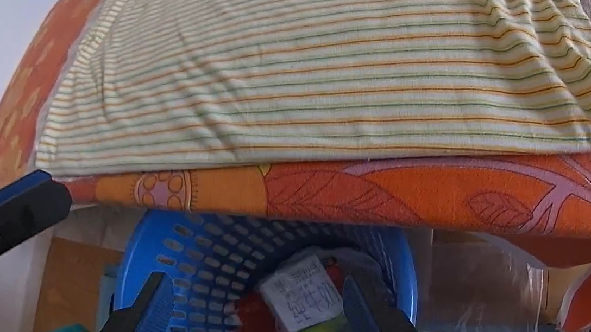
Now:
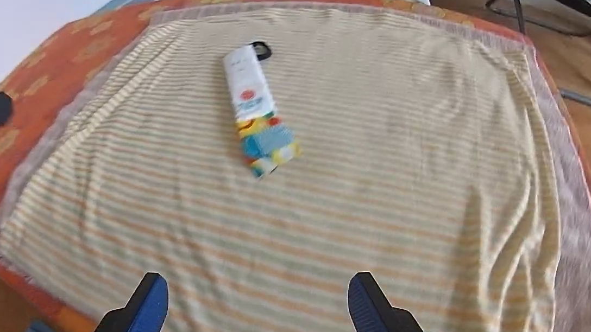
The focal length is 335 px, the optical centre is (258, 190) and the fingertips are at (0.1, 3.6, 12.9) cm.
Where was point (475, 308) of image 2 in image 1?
[503, 25]
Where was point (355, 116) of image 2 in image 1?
out of view
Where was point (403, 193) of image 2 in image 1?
out of view
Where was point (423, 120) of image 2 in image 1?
out of view
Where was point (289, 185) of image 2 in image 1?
out of view
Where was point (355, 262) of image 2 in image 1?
[359, 16]
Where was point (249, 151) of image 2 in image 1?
out of view
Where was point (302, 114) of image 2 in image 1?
out of view
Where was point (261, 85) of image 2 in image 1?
out of view
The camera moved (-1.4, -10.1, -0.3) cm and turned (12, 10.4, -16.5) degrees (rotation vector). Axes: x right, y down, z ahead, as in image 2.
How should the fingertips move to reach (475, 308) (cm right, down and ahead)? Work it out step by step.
In image 1: (503, 25)
Lens distortion: too large to triangulate
Estimated depth ≈ 17.6 cm
Right of the camera ≈ 14.2 cm
Down from the camera ≈ 7.8 cm
Offset = (right, down, depth) - fingertips = (14.2, 7.8, 17.6) - (0.1, 3.6, 12.9) = (14.1, 4.2, 4.7) cm
If I closed now, would that point be between the fingertips? no
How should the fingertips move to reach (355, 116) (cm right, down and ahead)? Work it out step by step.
In image 1: out of view, so can't triangulate
Estimated depth ≈ 30.1 cm
Right of the camera ≈ 9.1 cm
Down from the camera ≈ -7.0 cm
Offset = (right, down, depth) - fingertips = (9.1, -7.0, 30.1) - (0.1, 3.6, 12.9) = (9.0, -10.6, 17.2) cm
If I closed now, would that point be between the fingertips? no
